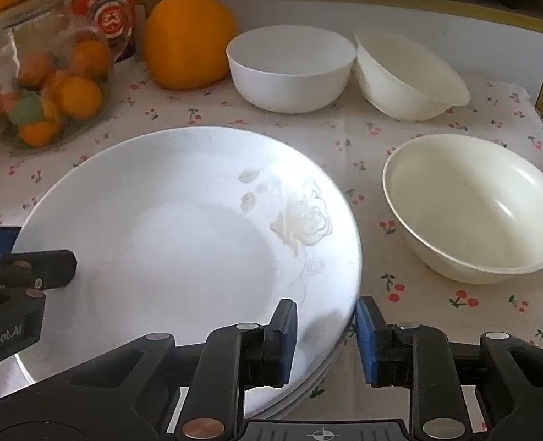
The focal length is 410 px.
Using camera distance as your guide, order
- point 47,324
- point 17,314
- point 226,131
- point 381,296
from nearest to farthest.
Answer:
point 17,314
point 47,324
point 381,296
point 226,131

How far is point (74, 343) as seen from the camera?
0.157 meters

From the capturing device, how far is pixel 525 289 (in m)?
0.209

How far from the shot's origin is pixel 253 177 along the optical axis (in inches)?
9.10

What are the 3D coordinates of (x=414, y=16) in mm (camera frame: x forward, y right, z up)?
(380, 147, 218)

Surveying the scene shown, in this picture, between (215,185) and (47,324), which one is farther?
(215,185)

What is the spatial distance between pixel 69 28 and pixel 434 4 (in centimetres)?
35.8

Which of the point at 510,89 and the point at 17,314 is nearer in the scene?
the point at 17,314

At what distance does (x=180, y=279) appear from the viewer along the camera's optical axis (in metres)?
0.192

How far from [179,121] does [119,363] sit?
0.281m

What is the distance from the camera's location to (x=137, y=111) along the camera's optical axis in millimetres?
345

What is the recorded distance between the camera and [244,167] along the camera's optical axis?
0.234m

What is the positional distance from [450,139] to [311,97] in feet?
0.388

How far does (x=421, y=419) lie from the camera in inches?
2.24

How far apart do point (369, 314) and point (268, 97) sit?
24.1cm

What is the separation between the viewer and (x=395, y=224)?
25.0 cm

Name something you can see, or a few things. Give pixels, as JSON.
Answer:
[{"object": "white bowl", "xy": [291, 67]}, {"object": "tilted cream bowl", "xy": [406, 78]}]

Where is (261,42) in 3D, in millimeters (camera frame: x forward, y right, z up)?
(356, -13, 164)
